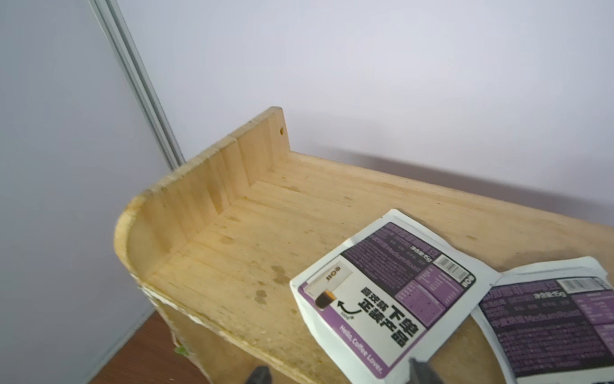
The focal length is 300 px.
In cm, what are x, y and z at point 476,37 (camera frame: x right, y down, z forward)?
(19.2, -16.1, 34.2)

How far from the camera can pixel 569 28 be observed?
30.1 cm

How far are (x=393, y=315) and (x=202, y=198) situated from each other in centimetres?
18.4

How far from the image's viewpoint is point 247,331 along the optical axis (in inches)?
7.86

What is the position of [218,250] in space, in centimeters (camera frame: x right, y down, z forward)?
(-7.3, 4.6, 25.6)

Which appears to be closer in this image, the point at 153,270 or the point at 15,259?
the point at 153,270

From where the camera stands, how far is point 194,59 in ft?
1.845

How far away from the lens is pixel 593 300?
17.6cm

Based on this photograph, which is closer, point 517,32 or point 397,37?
point 517,32

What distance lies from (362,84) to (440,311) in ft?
1.053

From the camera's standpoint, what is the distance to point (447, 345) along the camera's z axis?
0.178 metres

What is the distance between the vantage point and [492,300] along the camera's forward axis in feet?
0.613

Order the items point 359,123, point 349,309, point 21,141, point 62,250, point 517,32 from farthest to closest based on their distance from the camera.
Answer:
1. point 62,250
2. point 21,141
3. point 359,123
4. point 517,32
5. point 349,309

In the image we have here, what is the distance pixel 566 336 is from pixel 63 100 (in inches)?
29.56

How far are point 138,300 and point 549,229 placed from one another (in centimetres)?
86.9

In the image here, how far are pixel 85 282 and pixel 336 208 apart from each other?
653 millimetres

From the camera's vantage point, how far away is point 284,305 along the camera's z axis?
0.689 ft

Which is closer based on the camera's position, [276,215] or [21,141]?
[276,215]

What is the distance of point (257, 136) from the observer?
1.033 ft

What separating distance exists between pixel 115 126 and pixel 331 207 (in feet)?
1.921

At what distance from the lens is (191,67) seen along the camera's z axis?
575 mm

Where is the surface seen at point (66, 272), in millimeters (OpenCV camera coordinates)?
(-480, 153, 630)

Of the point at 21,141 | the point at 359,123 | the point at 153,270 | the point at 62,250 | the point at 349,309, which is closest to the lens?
the point at 349,309
